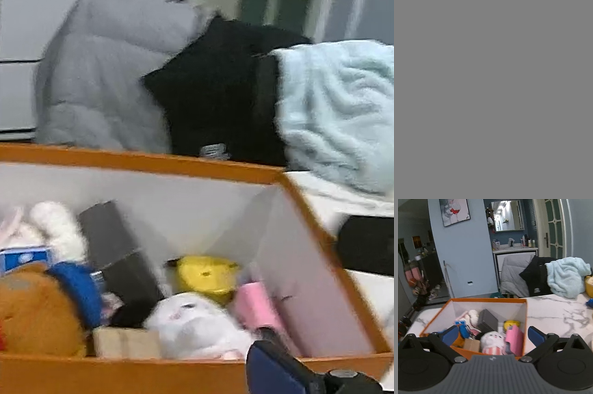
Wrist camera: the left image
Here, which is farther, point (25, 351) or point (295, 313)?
point (295, 313)

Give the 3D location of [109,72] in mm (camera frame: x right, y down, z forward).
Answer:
(-142, -207, 821)

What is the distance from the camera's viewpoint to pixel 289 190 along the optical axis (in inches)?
14.80

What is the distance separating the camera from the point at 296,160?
0.674m

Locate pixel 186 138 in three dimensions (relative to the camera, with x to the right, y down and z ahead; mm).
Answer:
(-16, -93, 821)

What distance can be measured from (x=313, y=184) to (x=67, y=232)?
0.380 m

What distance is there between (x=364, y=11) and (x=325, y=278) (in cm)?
92.6

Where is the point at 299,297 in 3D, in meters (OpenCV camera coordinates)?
(0.071, 0.068, 0.339)

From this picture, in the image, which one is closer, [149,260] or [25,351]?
[25,351]

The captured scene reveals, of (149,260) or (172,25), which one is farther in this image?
(172,25)

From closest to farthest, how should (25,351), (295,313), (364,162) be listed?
(25,351), (295,313), (364,162)

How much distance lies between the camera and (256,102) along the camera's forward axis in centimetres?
68.1

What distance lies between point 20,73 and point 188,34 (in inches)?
39.80

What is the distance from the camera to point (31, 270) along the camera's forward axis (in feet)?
0.882

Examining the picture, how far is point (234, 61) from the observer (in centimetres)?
78.6

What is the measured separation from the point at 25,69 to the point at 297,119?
1239 millimetres

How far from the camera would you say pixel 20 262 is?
278 millimetres

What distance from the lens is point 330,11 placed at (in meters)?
1.139

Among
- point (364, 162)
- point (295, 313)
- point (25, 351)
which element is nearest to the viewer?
point (25, 351)

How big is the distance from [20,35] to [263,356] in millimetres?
1657

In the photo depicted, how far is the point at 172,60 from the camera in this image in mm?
804

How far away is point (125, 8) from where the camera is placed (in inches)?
32.42

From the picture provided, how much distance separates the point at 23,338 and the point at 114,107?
2.109ft
